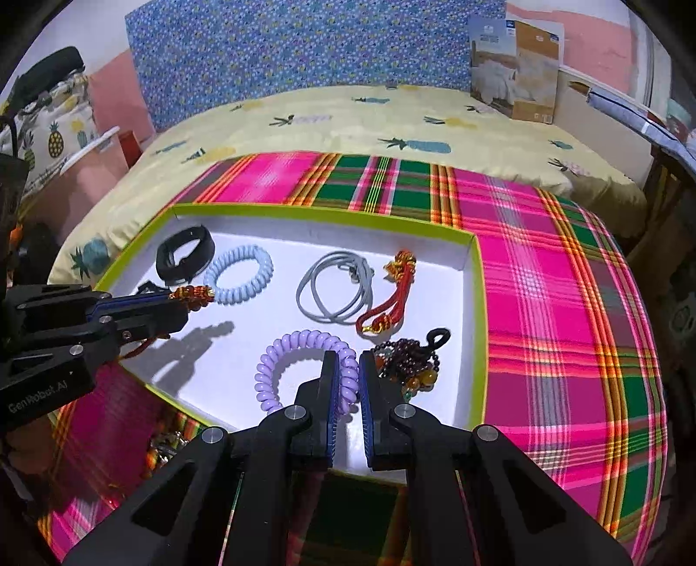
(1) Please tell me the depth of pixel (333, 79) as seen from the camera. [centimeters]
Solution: 99.8
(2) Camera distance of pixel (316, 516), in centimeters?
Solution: 9.5
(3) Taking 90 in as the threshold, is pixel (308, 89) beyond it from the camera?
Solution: no
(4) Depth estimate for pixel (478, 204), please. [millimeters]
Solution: 240
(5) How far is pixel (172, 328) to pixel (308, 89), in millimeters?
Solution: 1309
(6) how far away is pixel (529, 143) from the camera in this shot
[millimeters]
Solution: 616
